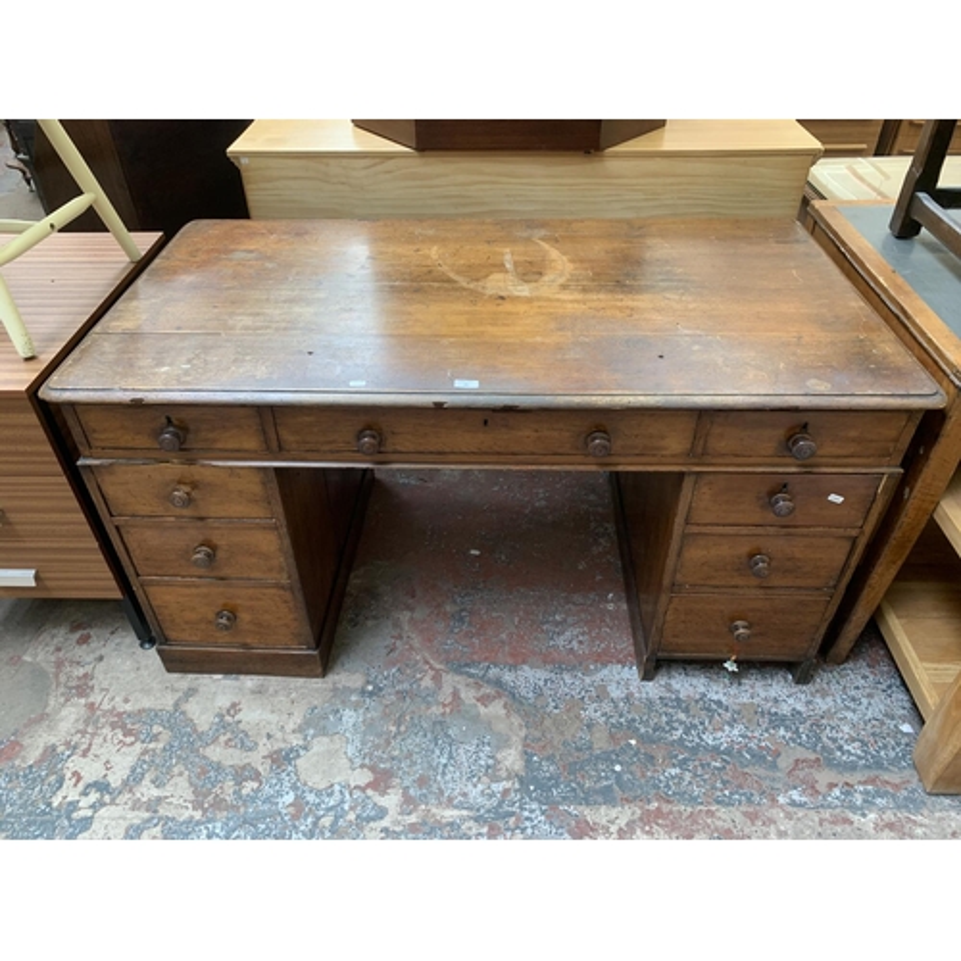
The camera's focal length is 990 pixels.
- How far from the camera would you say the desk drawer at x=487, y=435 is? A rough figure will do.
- 157 centimeters.
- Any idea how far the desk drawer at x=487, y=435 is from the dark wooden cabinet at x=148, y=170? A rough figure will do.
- 149 centimeters.
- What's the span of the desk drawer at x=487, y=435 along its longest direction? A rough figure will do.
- 65 centimeters.
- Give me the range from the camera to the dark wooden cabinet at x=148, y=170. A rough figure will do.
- 255 centimeters.
